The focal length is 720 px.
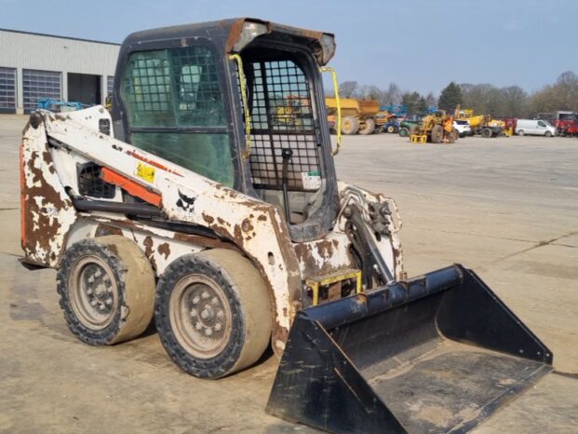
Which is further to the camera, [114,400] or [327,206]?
[327,206]

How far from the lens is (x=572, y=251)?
969 centimetres

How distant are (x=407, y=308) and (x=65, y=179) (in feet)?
8.92

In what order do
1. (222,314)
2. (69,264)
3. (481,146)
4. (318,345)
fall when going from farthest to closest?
(481,146)
(69,264)
(222,314)
(318,345)

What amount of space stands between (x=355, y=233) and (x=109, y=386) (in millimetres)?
1976

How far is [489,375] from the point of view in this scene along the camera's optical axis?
471cm

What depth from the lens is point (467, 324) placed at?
519cm

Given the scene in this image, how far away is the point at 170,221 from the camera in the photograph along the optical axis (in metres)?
4.82

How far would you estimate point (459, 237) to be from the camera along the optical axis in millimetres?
10391

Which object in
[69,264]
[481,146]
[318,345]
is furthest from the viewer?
[481,146]

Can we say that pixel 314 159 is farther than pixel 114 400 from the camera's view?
Yes

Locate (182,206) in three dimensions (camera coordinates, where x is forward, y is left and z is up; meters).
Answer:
(4.68, 0.69, 0.07)

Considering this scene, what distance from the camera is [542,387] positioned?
4.72 meters

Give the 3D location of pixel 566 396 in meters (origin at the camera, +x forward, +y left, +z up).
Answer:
(4.61, -1.76, -1.14)

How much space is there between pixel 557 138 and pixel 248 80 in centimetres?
5673

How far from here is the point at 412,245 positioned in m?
9.68

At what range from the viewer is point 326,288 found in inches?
185

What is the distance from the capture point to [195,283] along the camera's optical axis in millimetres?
4510

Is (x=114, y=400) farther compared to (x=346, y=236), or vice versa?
(x=346, y=236)

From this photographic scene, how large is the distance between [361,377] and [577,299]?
4.38 metres

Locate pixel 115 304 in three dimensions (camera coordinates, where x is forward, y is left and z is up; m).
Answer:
(4.98, 1.19, -0.60)

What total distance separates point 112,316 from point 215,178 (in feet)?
3.94

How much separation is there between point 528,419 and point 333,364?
52.3 inches
